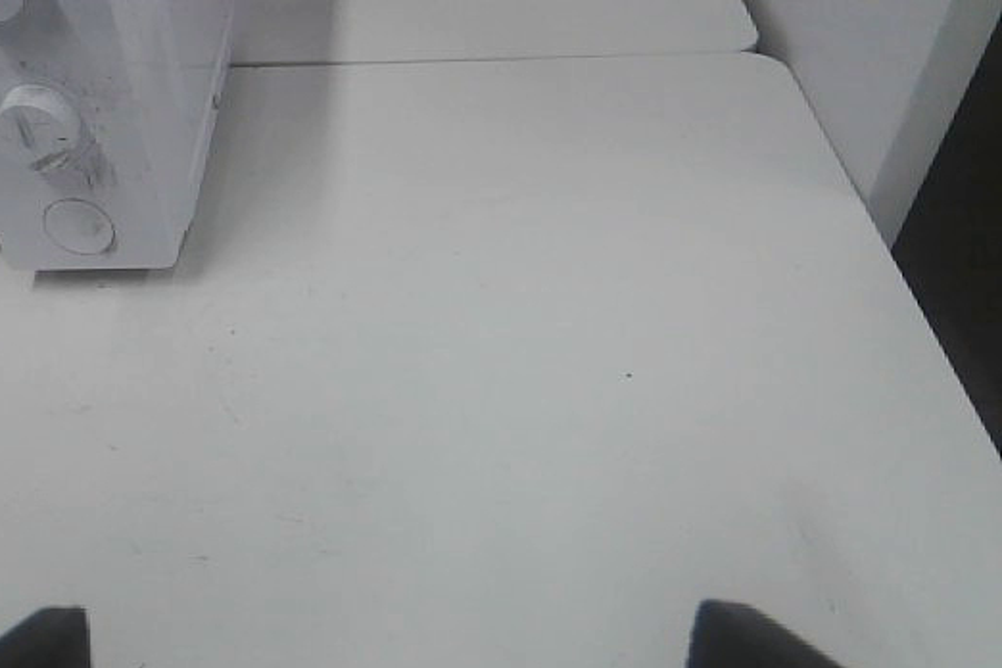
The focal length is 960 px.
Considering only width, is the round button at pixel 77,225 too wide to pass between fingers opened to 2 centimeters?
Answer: Yes.
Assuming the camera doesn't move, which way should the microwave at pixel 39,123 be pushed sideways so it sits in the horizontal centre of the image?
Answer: Right.
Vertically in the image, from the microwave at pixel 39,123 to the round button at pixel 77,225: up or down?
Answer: Down.
